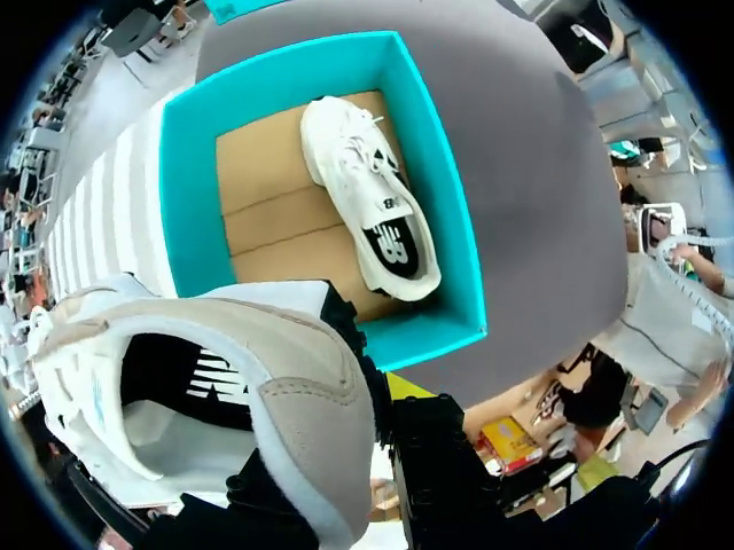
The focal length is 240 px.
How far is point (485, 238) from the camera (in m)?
0.350
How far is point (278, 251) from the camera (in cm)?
32.8
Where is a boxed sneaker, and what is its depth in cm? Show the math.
Pixel: (367, 195)
Opposite edges: (340, 213), (403, 183)
Size in pixels = √((403 - 340)² + (213 - 183)²) = 70 px
True size ≈ 7.2 cm
Distance = focal length · true size / size in pixels = 240 · 7.2 / 70 = 24.7 cm
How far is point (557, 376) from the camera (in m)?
1.310
